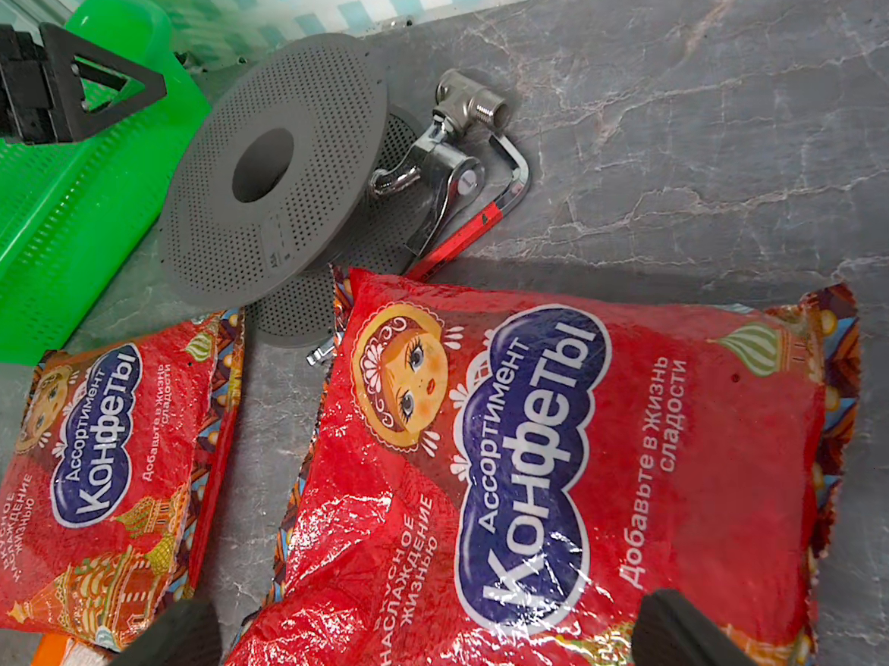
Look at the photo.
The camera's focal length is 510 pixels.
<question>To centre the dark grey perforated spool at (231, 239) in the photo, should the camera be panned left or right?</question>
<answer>left</answer>
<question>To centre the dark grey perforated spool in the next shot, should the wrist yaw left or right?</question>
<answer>left</answer>
